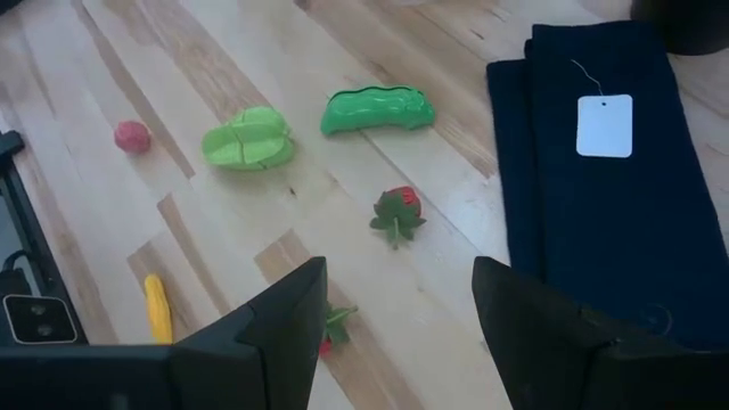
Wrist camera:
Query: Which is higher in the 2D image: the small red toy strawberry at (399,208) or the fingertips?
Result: The small red toy strawberry at (399,208)
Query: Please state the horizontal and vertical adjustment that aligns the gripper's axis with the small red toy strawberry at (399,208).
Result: 1.2 cm right, 3.5 cm down
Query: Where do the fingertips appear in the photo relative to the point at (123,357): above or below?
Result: Above
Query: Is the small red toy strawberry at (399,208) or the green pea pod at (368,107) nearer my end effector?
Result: The small red toy strawberry
